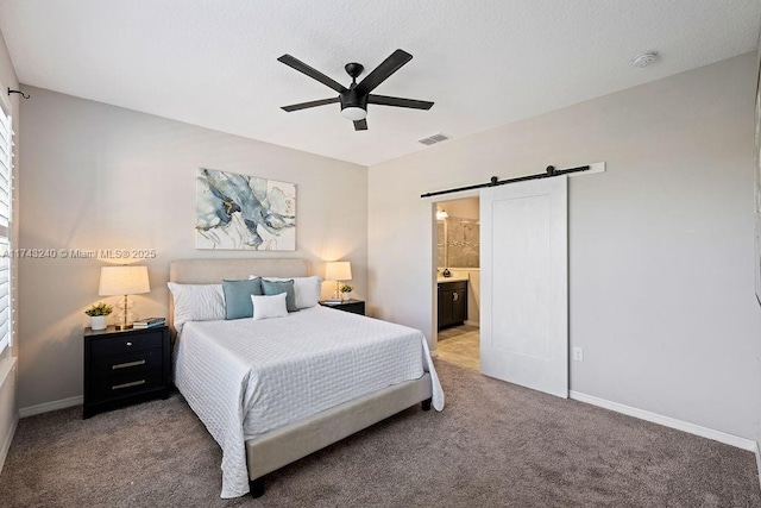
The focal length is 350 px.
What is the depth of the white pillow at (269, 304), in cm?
345.3
